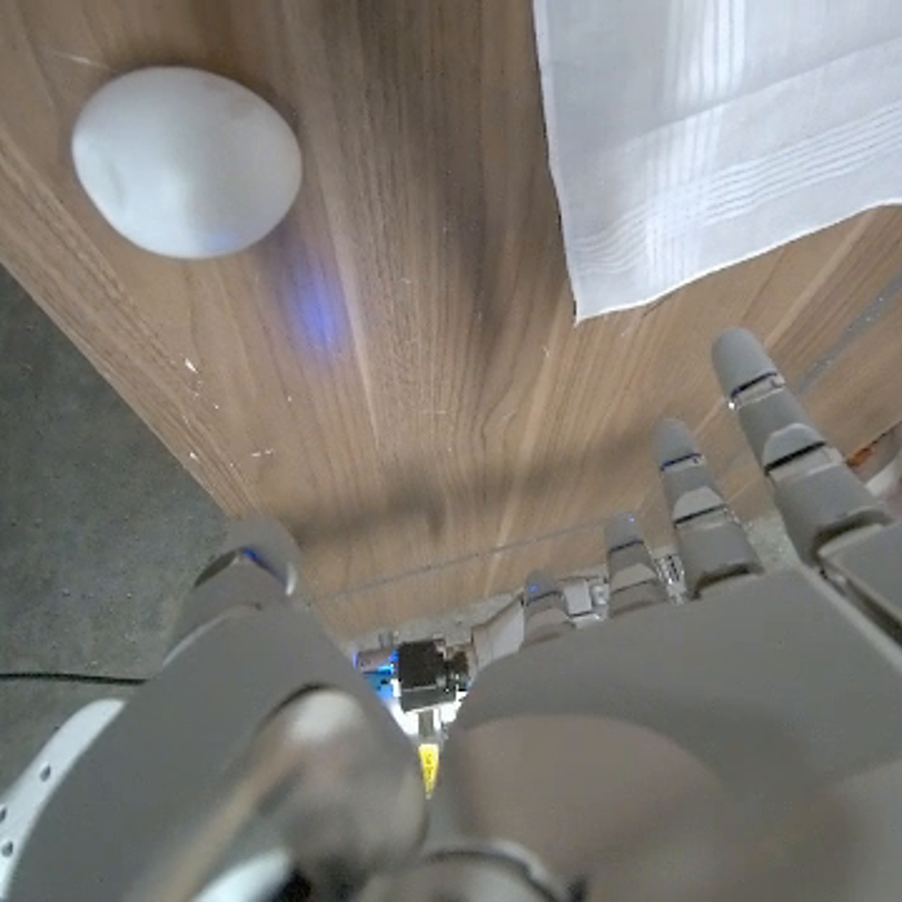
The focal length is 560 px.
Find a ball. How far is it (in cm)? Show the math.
Pixel: (186, 156)
Edge pixels: (130, 242), (236, 83)
Apparent span = sqrt((236 - 130)**2 + (242 - 83)**2) = 191 px
Real span ~ 4.9 cm
Depth = focal length * real span / apparent span = 560 * 4.9 / 191 = 14.4 cm
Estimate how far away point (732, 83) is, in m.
0.210
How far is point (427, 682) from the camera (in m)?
0.336
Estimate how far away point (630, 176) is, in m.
0.233
